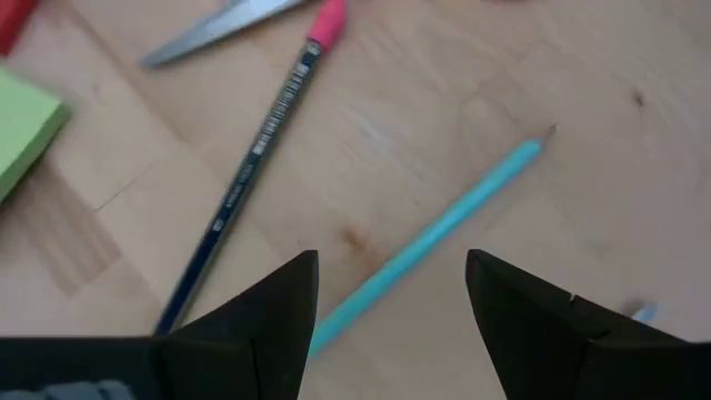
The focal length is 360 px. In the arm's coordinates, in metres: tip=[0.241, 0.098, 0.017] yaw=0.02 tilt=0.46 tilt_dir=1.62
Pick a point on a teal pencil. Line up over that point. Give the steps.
Teal pencil: at (446, 232)
Going straight down, the gripper lands at: (384, 258)
Offset right in the image: about 0.024 m
Offset up in the image: about 0.011 m
Image right, in the arm's axes = (cos(yaw), sin(yaw)) = (cos(0.02), sin(0.02)) = (1.000, 0.020)
Image up, in the arm's axes = (-sin(yaw), cos(yaw)) = (-0.020, 1.000)
Move = offset right * image right + offset up * image up = 0.024 * (1.000, 0.020) + 0.011 * (-0.020, 1.000) = (0.024, 0.011) m
New position = tip + move = (0.241, 0.098) + (0.024, 0.011) = (0.265, 0.109) m
Length of the move = sqrt(0.024^2 + 0.011^2) = 0.026 m
Lined up before moving (within 0.02 m)? 0.026 >= 0.02, so no
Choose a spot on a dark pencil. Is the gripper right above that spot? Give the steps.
Dark pencil: at (261, 145)
Going straight down, the gripper lands at: (384, 258)
Offset right in the image: about -0.049 m
Offset up in the image: about 0.045 m
Image right, in the arm's axes = (cos(yaw), sin(yaw)) = (cos(0.02), sin(0.02)) = (1.000, 0.020)
Image up, in the arm's axes = (-sin(yaw), cos(yaw)) = (-0.020, 1.000)
Move = offset right * image right + offset up * image up = -0.049 * (1.000, 0.020) + 0.045 * (-0.020, 1.000) = (-0.050, 0.044) m
New position = tip + move = (0.241, 0.098) + (-0.050, 0.044) = (0.191, 0.142) m
Length of the move = sqrt((-0.050)^2 + 0.044^2) = 0.067 m
Lined up (within 0.02 m)? 0.067 >= 0.02, so no
